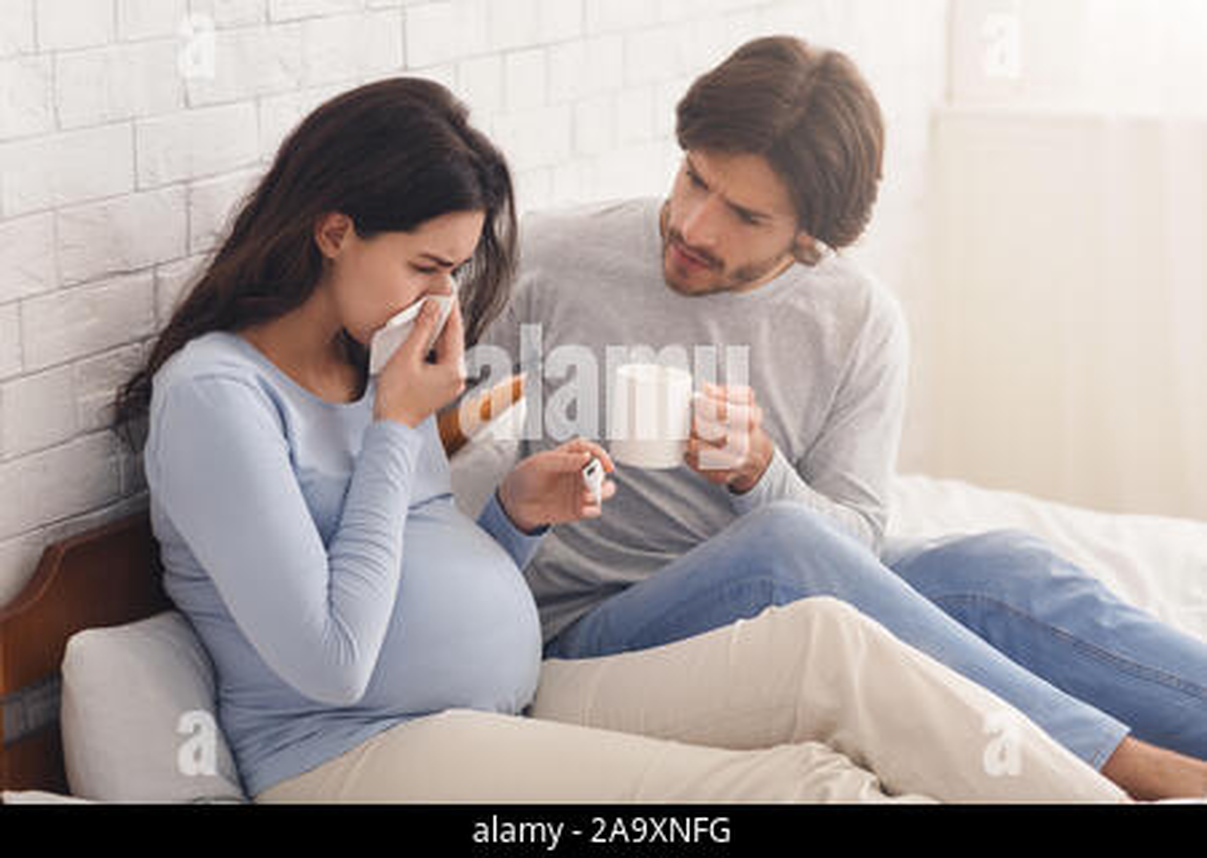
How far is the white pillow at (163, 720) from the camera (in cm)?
314.5
